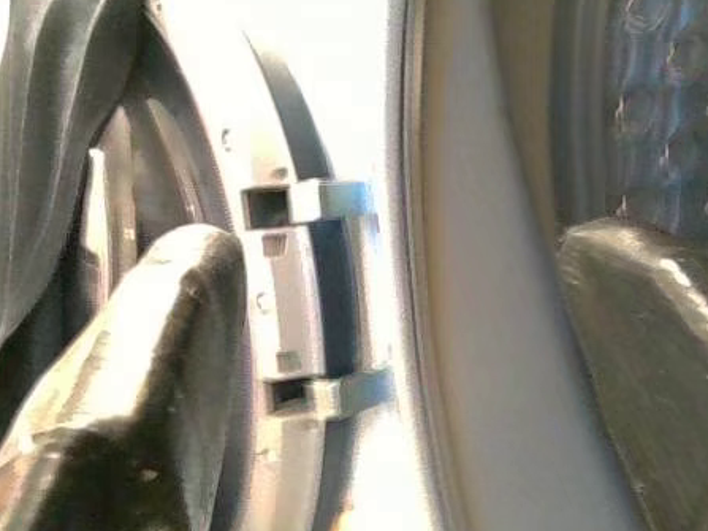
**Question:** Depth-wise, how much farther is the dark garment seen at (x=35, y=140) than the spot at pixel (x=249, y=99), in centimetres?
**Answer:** 5.7 cm.

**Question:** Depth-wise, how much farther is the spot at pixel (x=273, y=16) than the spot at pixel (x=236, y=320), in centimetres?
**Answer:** 19.4 cm.

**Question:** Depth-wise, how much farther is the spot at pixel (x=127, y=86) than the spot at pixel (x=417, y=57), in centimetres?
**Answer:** 9.2 cm.

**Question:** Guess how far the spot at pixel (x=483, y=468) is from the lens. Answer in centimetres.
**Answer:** 24.5 cm.

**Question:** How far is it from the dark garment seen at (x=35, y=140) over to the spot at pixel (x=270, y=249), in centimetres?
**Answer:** 15.5 cm.

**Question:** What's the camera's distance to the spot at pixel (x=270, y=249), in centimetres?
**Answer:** 26.7 cm.

